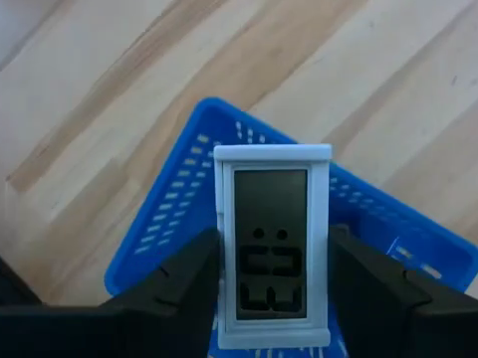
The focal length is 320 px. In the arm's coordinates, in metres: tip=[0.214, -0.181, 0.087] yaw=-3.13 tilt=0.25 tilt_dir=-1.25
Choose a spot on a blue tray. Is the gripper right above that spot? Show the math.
Blue tray: at (171, 199)
Where the gripper would land: (273, 238)
Offset right in the picture ≈ -0.055 m
Offset up in the picture ≈ 0.003 m
Picture right, in the arm's axes = (cos(yaw), sin(yaw)) = (cos(-3.13), sin(-3.13)) = (-1.000, -0.012)
Picture up, in the arm's axes = (-sin(yaw), cos(yaw)) = (0.012, -1.000)
Move = offset right × picture right + offset up × picture up = -0.055 × (-1.000, -0.012) + 0.003 × (0.012, -1.000) = (0.055, -0.002) m
Target = tip + move = (0.214, -0.181) + (0.055, -0.002) = (0.269, -0.183) m
Distance to move = √(0.055² + (-0.002)²) = 0.055 m
Lined up (within 0.02 m)? 0.055 ≥ 0.02, so no
